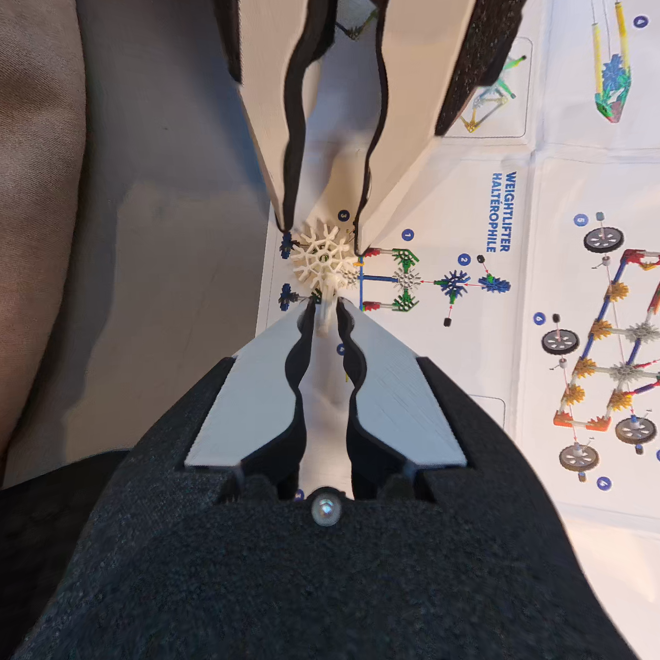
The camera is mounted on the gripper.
Relative to the camera, the short white rod seen at (323, 316) sits at a depth of 6.3in.
Checking point (482, 66) against point (9, 294), the one with less depth is point (482, 66).
The range from the camera to the white printed instruction sheet seen at (464, 375) is 5.9in.
